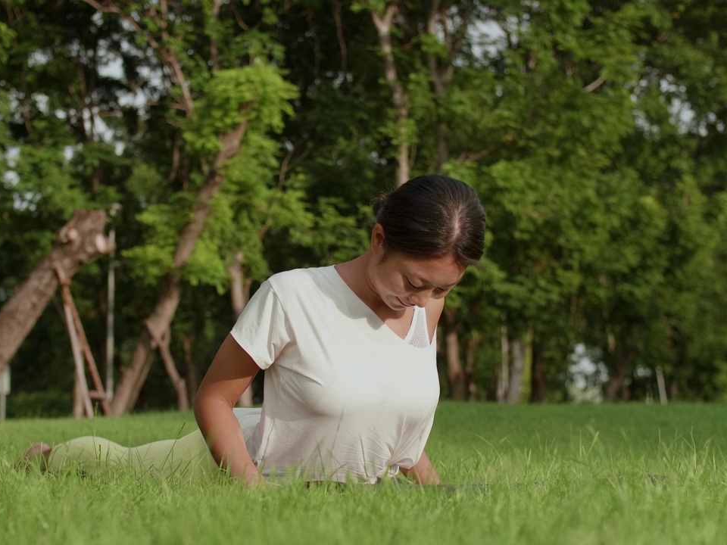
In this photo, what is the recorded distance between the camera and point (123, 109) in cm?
2388

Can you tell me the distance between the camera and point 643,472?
4284 millimetres

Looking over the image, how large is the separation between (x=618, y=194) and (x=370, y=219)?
20.5 feet

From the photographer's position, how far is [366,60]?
23.5 meters

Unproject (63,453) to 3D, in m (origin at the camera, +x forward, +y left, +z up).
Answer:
(4.44, 1.31, -0.79)

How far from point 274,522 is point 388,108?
21.0 metres

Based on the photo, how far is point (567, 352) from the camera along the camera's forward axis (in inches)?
1393

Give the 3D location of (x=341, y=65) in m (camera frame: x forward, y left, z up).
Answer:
(24.74, 0.52, 4.96)

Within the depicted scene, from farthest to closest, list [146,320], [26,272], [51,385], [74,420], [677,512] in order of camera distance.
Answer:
1. [51,385]
2. [26,272]
3. [146,320]
4. [74,420]
5. [677,512]

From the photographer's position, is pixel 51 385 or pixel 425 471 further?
pixel 51 385

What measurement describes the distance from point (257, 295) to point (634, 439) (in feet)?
21.8

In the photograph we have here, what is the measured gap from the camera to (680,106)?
95.7 feet

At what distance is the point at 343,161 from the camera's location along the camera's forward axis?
23.2m

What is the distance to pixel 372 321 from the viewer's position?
424 cm

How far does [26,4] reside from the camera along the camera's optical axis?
839 inches

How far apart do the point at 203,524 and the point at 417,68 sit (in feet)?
68.9

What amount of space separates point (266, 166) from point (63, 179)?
4.11 meters

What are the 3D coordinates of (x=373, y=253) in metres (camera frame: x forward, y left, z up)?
(4.16, -0.04, 0.08)

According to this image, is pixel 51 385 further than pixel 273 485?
Yes

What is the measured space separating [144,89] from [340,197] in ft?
18.9

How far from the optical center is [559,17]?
72.3 feet

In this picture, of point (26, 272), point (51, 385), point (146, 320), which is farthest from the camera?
point (51, 385)

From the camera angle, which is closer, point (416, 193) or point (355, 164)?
point (416, 193)
